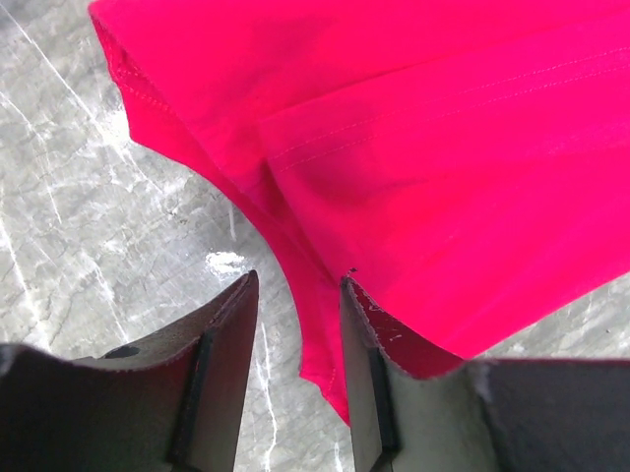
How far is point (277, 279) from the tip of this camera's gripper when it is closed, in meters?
0.05

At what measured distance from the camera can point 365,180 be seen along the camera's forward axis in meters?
0.17

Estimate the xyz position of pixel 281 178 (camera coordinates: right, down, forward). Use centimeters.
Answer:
(-1.4, -2.6, 16.4)

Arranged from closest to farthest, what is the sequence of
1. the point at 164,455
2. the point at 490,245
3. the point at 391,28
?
the point at 164,455 < the point at 391,28 < the point at 490,245

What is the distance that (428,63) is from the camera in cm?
15.7

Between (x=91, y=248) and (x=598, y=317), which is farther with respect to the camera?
(x=598, y=317)

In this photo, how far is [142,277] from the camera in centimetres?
18.5

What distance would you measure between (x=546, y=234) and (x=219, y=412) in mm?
187

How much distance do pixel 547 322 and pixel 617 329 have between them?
0.05m

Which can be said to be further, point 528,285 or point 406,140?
point 528,285

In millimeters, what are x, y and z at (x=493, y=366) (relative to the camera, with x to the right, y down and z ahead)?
(16, 11, 33)

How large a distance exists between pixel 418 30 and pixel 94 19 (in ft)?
0.41

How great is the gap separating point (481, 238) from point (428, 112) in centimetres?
7.1

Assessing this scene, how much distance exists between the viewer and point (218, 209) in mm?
179

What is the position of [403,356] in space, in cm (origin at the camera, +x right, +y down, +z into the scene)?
(1.7, 2.3, 7.5)

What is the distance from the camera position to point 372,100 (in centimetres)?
15.8

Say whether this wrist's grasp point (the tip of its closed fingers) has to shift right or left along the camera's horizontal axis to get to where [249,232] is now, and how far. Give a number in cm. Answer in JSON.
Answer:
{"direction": "left", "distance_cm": 2.5}

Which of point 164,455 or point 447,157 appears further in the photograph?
point 447,157

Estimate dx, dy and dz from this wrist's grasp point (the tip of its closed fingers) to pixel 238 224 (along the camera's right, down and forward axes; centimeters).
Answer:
(-3.0, -2.4, 3.3)

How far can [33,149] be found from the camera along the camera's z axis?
0.523 feet

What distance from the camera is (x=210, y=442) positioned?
8.3 cm

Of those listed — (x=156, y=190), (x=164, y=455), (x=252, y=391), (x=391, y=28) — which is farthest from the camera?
(x=252, y=391)

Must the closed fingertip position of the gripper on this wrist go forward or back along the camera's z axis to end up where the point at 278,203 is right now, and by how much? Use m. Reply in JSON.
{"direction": "forward", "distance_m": 0.022}

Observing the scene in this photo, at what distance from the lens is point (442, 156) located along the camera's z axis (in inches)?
6.68

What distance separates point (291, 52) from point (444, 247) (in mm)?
113

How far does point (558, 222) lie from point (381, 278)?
0.326 feet

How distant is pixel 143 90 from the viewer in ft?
0.50
